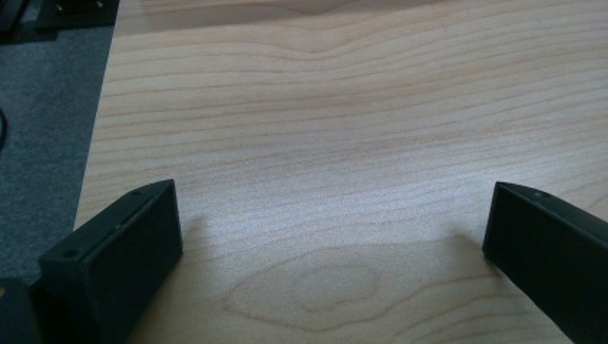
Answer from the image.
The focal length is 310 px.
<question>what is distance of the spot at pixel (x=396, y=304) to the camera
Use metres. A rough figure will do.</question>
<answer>Close to 0.09 m.</answer>
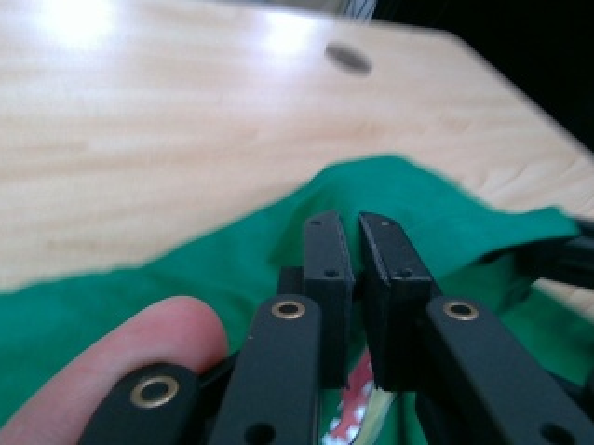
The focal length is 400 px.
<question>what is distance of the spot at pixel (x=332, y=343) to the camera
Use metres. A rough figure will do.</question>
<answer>Close to 0.08 m.</answer>
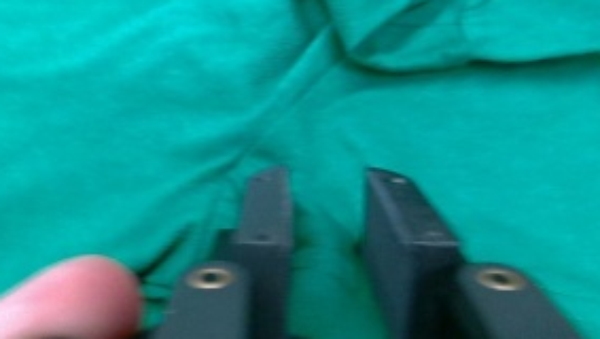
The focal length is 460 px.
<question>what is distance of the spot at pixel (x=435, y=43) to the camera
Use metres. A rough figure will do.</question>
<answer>Close to 0.13 m.</answer>
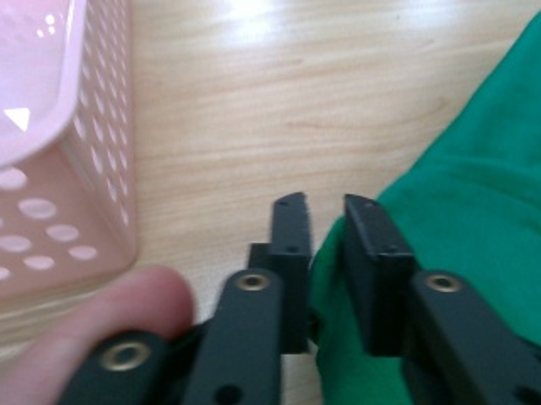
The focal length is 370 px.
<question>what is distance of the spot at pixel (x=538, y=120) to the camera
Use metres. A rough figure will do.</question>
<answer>Close to 0.20 m.</answer>
